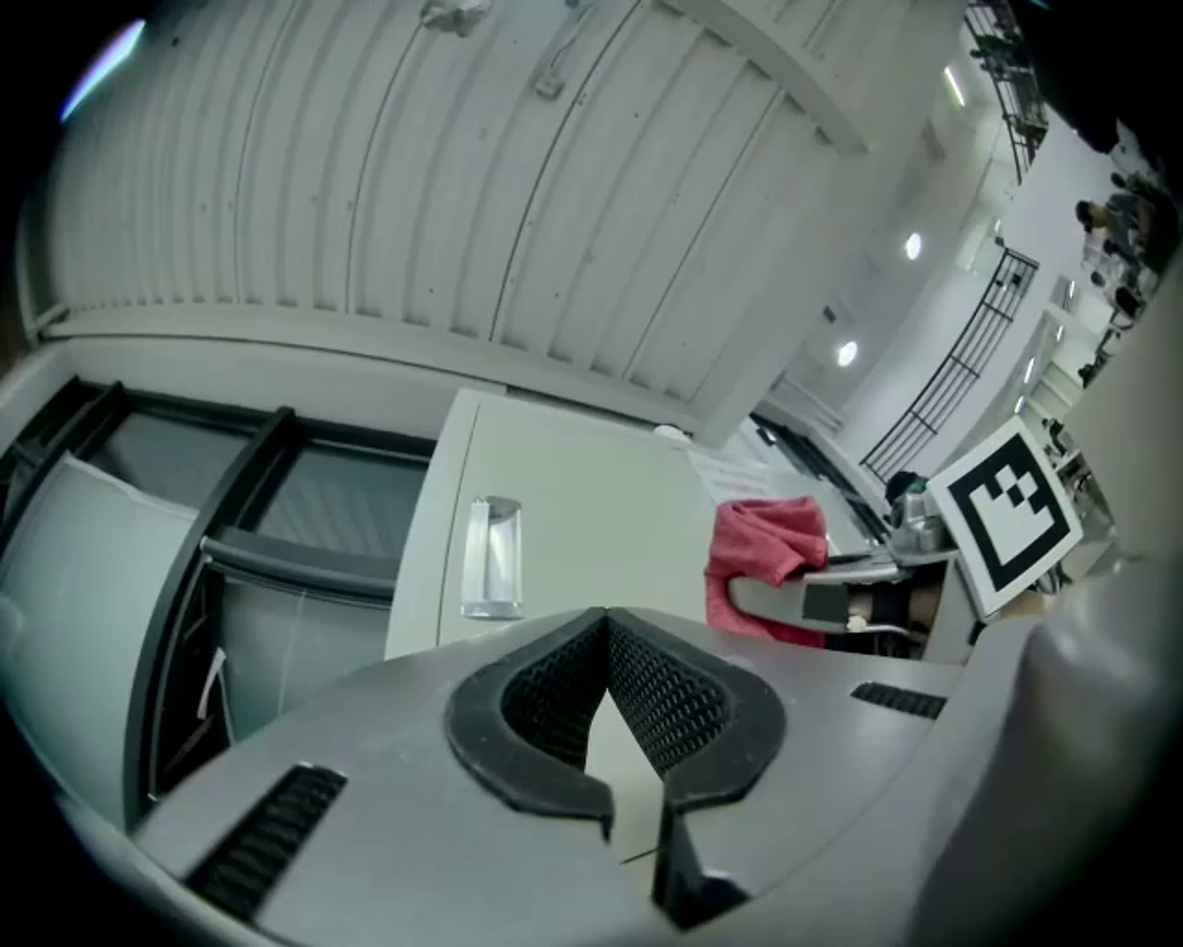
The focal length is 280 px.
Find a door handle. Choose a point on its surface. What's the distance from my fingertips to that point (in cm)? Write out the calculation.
Where the fingertips would meet: pixel (617, 600), depth ≈ 11.0 cm
Door handle: pixel (494, 557), depth ≈ 20.1 cm
Ahead = object depth - fingertip depth = 20.1 - 11.0 = 9.1 cm
Right of the fingertips ≈ -8.7 cm
Down from the fingertips ≈ 1.2 cm
Straight-line distance = √(ahead² + right² + down²) = √(9.1² + (-8.7)² + 1.2²) = 12.6 cm
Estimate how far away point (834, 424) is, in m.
5.023
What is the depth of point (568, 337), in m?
1.294
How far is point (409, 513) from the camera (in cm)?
104.8
